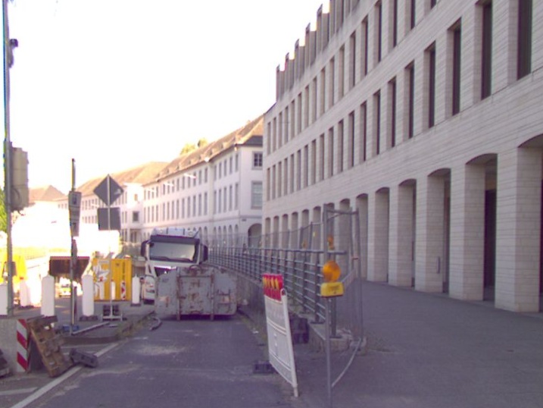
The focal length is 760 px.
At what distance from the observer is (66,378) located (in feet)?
33.0

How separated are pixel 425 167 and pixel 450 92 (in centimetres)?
282

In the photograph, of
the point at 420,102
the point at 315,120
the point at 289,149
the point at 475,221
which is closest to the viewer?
the point at 475,221

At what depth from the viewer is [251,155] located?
77.1 metres

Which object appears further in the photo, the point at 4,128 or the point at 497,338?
the point at 497,338

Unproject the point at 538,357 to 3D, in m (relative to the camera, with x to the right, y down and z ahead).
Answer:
(3.68, 2.08, 10.77)

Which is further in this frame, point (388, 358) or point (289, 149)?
point (289, 149)

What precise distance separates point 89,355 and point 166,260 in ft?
65.3

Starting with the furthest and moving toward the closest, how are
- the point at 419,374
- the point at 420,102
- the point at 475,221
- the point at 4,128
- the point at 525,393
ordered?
the point at 420,102
the point at 475,221
the point at 4,128
the point at 419,374
the point at 525,393

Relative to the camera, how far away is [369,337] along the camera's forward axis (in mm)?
13131

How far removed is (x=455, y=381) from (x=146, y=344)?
25.7 feet

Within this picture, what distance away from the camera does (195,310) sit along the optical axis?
21647mm

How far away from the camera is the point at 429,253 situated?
2467 centimetres

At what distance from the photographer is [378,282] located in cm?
3172

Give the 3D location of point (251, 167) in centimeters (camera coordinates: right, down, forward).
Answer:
(-208, -350, 7707)

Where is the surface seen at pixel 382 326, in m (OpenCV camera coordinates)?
(2.16, 2.34, 14.96)

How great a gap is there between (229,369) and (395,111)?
2087 centimetres

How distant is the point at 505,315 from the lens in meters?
17.6

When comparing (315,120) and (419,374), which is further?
(315,120)

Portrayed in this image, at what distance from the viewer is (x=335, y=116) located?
133 ft

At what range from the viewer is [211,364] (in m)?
11.7

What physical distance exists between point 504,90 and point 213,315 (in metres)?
9.62

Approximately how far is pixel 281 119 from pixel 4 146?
48.9m
